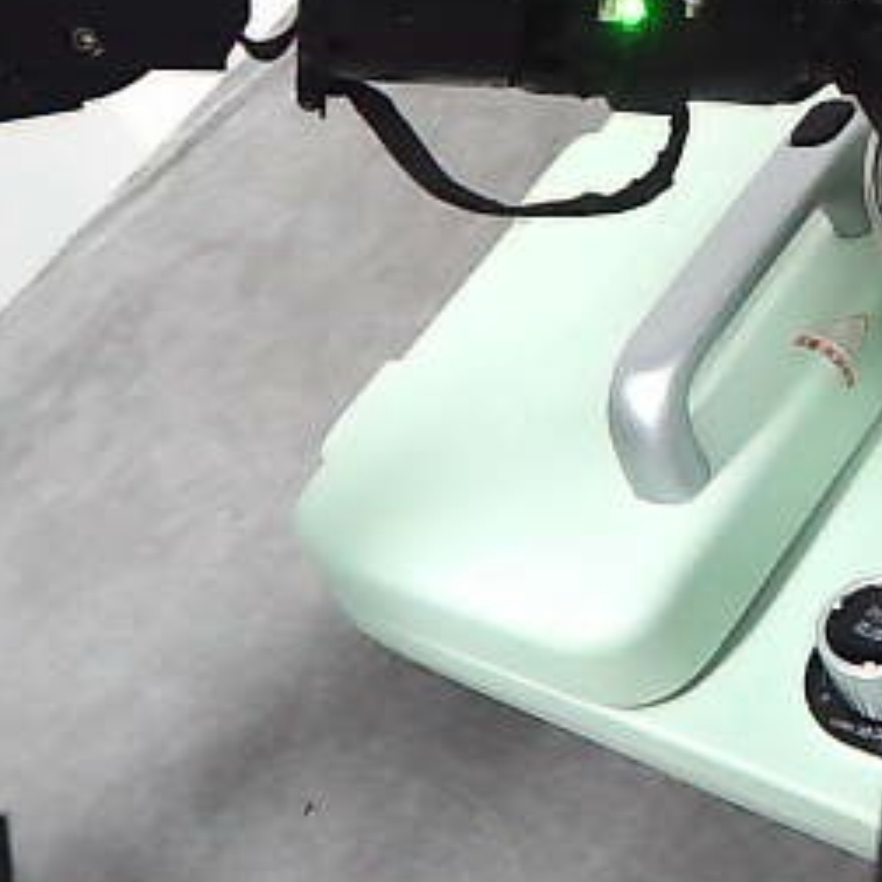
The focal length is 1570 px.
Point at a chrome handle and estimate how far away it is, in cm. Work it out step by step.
Pixel: (649, 400)
Edges: (627, 476), (842, 136)
Span in pixels = √((842 − 627)² + (476 − 136)²) = 402 px
Physical span ≈ 11.6 cm
Depth = focal length × physical span / span in pixels = 1570 × 11.6 / 402 = 45.3 cm
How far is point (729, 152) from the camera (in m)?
0.54
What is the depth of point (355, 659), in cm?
60.1
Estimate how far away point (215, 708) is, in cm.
62.2
